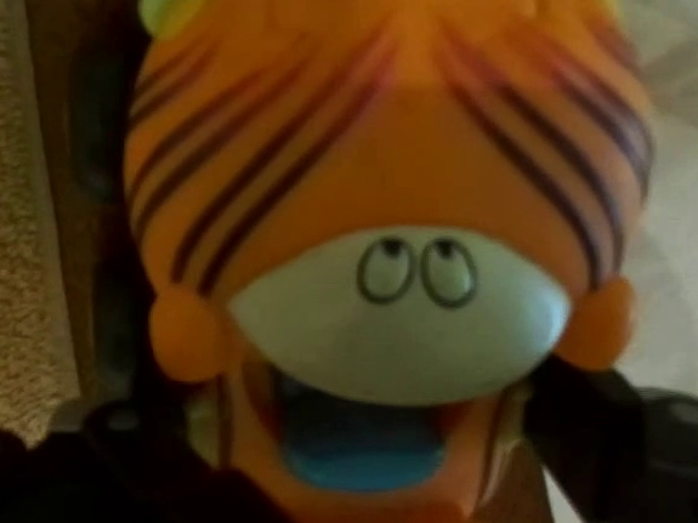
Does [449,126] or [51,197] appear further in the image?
[51,197]

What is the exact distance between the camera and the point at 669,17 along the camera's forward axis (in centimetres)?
17.3

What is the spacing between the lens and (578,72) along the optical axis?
0.409 feet

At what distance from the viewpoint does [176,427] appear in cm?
12.4

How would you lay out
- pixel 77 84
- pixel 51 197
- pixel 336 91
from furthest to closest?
pixel 51 197 → pixel 77 84 → pixel 336 91

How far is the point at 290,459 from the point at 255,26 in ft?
0.22

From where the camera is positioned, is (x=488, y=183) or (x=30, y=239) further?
(x=30, y=239)

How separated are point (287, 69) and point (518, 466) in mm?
144

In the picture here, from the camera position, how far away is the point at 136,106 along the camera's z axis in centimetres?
12.9

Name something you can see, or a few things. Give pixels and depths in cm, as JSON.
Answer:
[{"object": "car", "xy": [389, 126], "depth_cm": 11.8}]

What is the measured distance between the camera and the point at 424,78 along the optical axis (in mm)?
118

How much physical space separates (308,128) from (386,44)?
0.01 meters

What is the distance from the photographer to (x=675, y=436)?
12.9cm

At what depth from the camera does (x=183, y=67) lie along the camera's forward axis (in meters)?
0.12

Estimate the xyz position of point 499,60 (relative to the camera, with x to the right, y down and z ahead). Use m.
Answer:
(0.019, -0.026, 0.121)

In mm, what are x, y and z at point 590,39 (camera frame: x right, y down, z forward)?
(31, -30, 126)

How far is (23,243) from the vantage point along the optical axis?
0.559ft

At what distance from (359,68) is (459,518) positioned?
79mm
